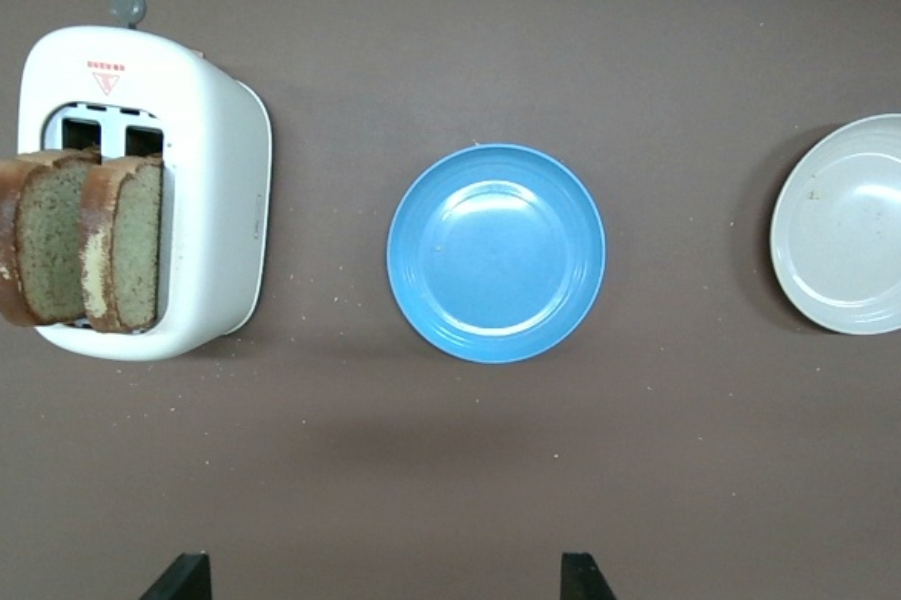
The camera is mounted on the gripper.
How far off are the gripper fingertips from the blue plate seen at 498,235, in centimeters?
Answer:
~42.8 centimeters.
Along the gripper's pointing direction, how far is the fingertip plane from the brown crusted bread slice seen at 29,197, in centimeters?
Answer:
~18.0 centimeters.
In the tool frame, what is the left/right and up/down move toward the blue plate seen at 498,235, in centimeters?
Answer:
Right 7.6 centimeters, up 12.6 centimeters.
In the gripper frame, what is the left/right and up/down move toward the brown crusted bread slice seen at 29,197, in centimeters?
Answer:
Left 21.4 centimeters, up 12.8 centimeters.
